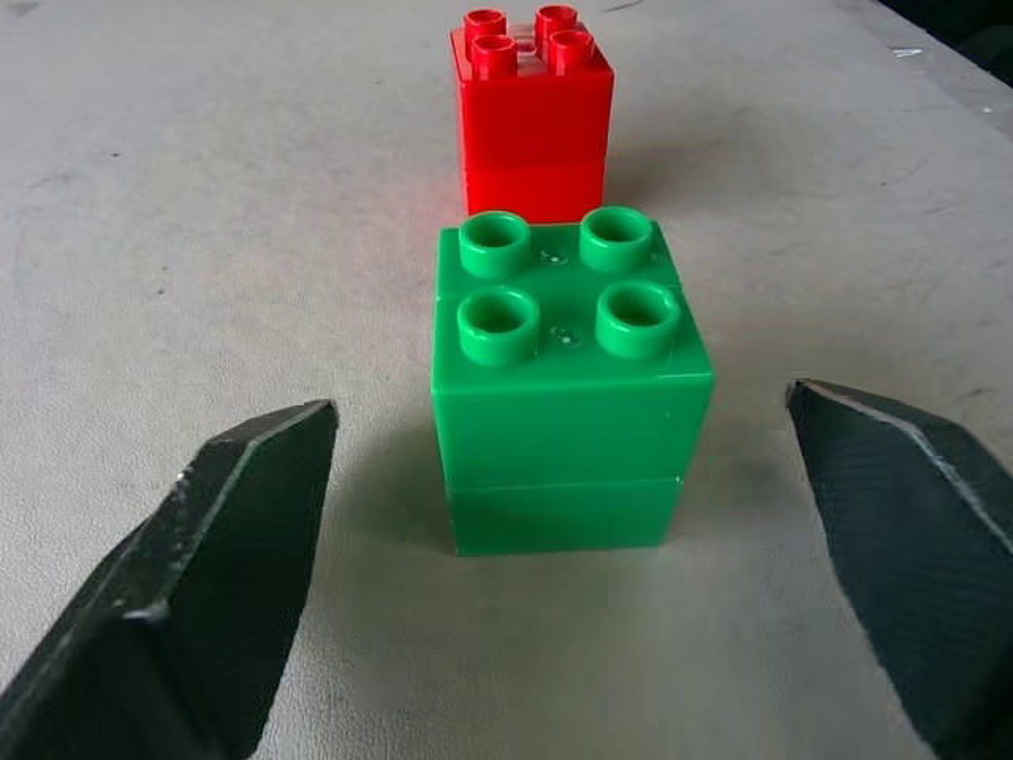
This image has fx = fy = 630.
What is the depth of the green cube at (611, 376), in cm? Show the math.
Real span ≈ 3.4 cm
Edges: (432, 385), (713, 372)
Span in pixels = √((713 − 432)² + (385 − 372)²) = 281 px
Distance = focal length × real span / span in pixels = 630 × 3.4 / 281 = 7.6 cm
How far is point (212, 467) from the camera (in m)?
0.068
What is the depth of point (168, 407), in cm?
12.0
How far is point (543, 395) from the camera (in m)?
0.073
